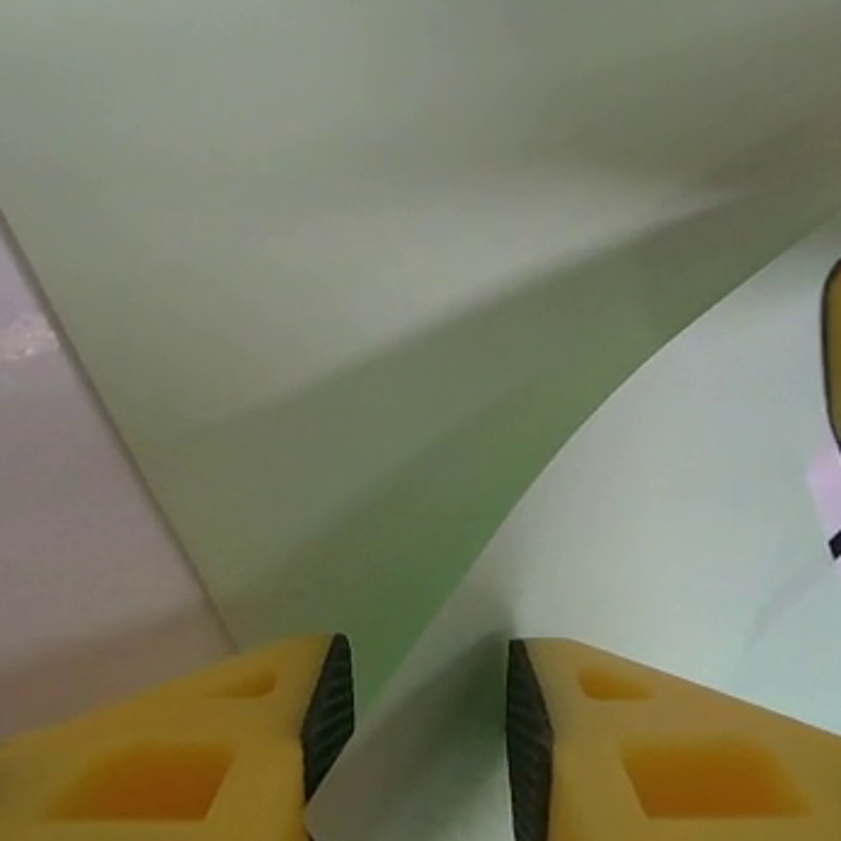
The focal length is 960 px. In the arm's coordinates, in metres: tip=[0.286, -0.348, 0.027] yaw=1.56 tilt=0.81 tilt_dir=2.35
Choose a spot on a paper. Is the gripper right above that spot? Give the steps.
Paper: pixel (374, 110)
Where the gripper would land: (338, 646)
Offset right in the image ≈ 0.003 m
Offset up in the image ≈ 0.062 m
Image right, in the arm's axes = (cos(yaw), sin(yaw)) = (cos(1.56), sin(1.56)) = (0.011, 1.000)
Image up, in the arm's axes = (-sin(yaw), cos(yaw)) = (-1.000, 0.011)
Move = offset right × image right + offset up × image up = 0.003 × (0.011, 1.000) + 0.062 × (-1.000, 0.011) = (-0.062, 0.004) m
Target = tip + move = (0.286, -0.348) + (-0.062, 0.004) = (0.224, -0.344) m
Length of the move = √((-0.062)² + 0.004²) = 0.062 m
Lined up (within 0.02 m)? 0.062 ≥ 0.02, so no
